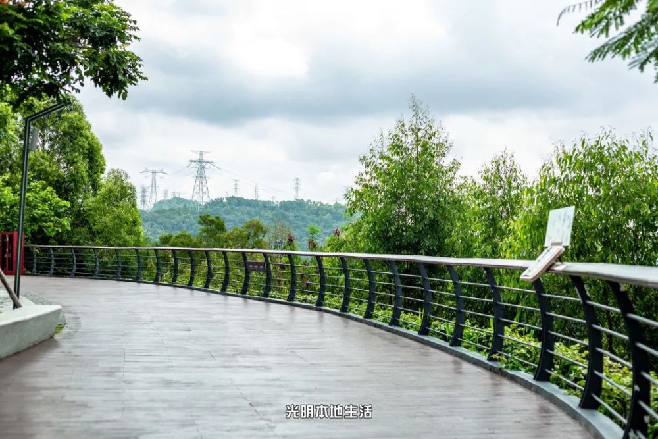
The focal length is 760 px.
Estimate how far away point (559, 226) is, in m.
5.461
